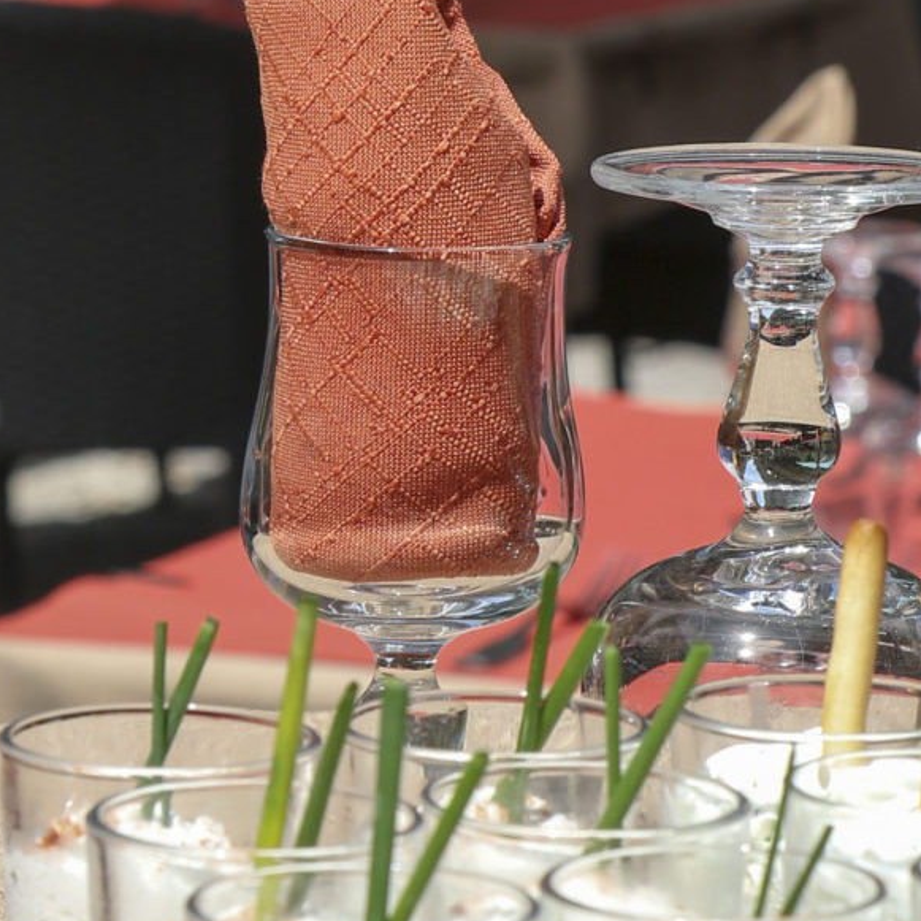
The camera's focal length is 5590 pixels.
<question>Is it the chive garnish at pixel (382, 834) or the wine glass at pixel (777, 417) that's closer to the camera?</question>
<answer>The chive garnish</answer>
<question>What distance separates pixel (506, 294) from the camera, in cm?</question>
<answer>127.0 cm</answer>
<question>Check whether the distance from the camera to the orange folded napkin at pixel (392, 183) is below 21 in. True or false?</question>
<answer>False</answer>
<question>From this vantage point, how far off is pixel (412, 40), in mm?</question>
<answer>1262 mm</answer>
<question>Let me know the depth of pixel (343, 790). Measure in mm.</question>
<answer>1126 mm</answer>
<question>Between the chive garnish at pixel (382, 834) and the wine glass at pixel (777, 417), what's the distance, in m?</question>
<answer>0.277 m</answer>
